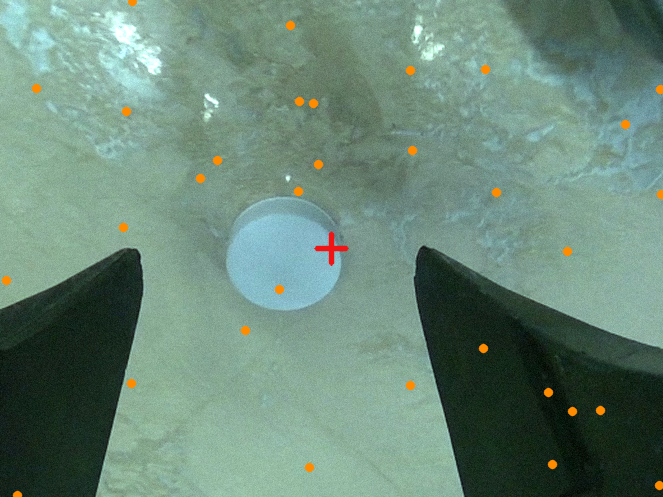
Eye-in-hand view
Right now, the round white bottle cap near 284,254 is 0.8 inches from the gripper tips.
